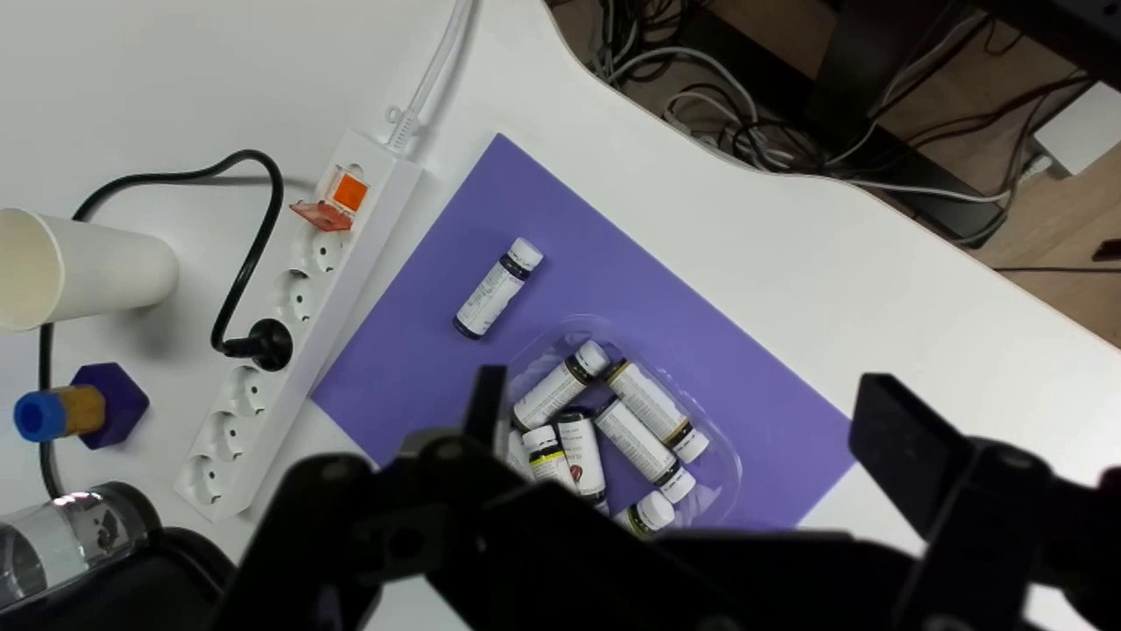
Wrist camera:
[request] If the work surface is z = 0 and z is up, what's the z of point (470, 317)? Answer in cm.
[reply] 2.5cm.
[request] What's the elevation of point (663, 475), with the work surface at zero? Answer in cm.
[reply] 2.8cm.
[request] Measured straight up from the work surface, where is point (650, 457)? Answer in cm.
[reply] 3.0cm.
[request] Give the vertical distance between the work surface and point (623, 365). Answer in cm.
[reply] 2.6cm.
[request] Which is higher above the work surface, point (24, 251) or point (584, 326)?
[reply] Point (24, 251).
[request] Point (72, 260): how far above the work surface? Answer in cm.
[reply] 9.7cm.
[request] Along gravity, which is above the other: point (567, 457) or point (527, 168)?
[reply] Point (567, 457).
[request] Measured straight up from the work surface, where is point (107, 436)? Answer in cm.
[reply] 2.2cm.
